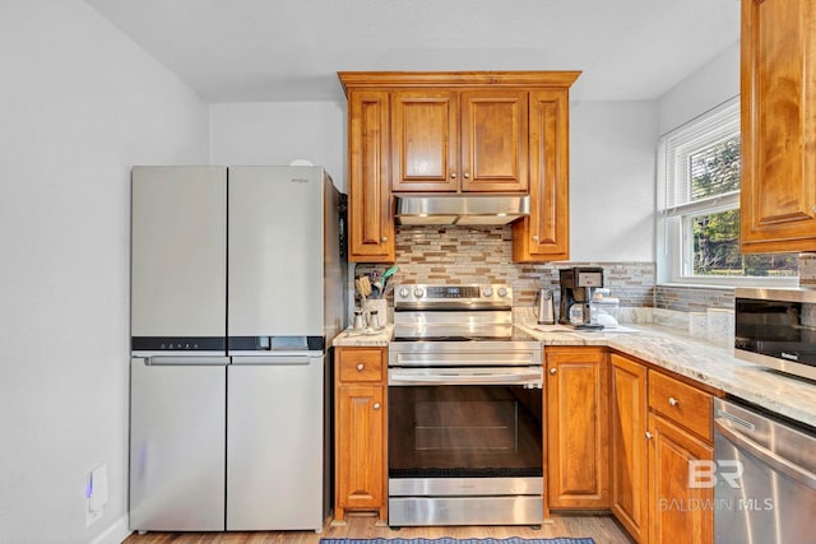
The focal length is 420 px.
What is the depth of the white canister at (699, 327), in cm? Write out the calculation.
Endpoints: (698, 312), (698, 338)
Actual size ≈ 14.1 cm
Size in pixels = 338 - 312 = 26 px
Distance = focal length × actual size / size in pixels = 420 × 14.1 / 26 = 227.8 cm
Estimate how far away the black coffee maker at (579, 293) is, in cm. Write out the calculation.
Endpoints: (581, 266), (581, 328)
Actual size ≈ 37.4 cm
Size in pixels = 328 - 266 = 62 px
Distance = focal length × actual size / size in pixels = 420 × 37.4 / 62 = 253.4 cm
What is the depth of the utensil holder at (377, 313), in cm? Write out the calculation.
Endpoints: (374, 298), (374, 329)
Actual size ≈ 19.4 cm
Size in pixels = 329 - 298 = 31 px
Distance = focal length × actual size / size in pixels = 420 × 19.4 / 31 = 262.8 cm
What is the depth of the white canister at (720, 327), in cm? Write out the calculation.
Endpoints: (721, 308), (721, 344)
Actual size ≈ 17.7 cm
Size in pixels = 344 - 308 = 36 px
Distance = focal length × actual size / size in pixels = 420 × 17.7 / 36 = 206.5 cm
